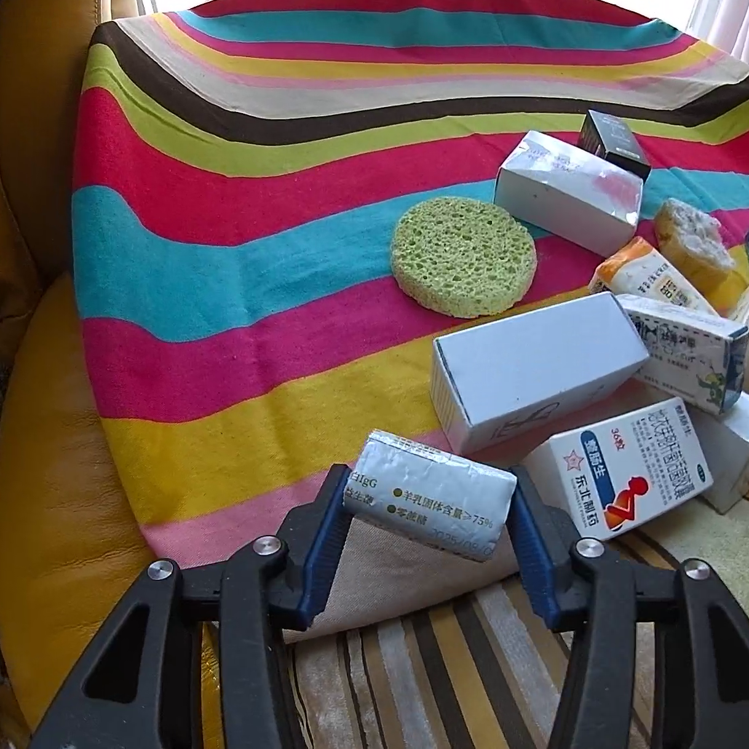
Would someone who claims the rainbow-striped cloth at (260, 136) lies left of the image centre be mistaken?
Answer:
No.
Pulling the rainbow-striped cloth at (260, 136) to centre it in the picture: is the leading edge its left or right side?
Answer:
Right.
